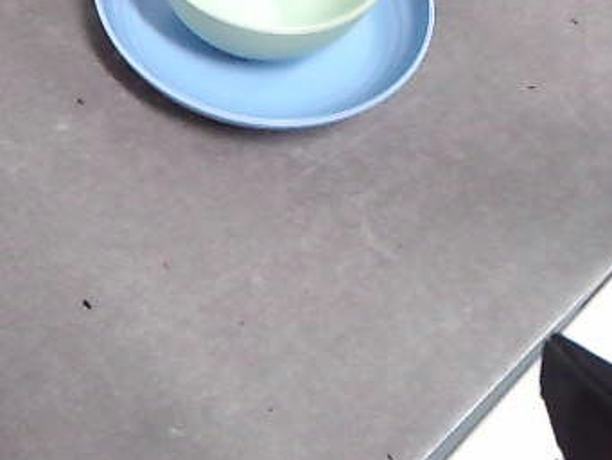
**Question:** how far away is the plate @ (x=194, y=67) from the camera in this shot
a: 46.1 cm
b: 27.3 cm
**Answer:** a

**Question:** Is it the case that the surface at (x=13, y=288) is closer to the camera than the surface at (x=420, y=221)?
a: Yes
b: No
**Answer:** a

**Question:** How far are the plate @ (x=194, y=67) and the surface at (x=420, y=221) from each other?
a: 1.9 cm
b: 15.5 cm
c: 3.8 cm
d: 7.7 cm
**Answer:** b

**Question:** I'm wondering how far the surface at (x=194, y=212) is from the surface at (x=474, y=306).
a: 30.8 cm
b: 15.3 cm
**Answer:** b

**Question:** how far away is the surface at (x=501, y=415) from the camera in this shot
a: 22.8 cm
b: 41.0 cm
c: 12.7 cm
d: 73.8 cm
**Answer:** b

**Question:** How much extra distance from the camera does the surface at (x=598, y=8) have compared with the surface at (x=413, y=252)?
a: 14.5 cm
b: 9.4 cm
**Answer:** a

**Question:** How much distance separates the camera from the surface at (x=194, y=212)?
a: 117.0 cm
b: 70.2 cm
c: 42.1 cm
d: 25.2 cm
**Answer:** c

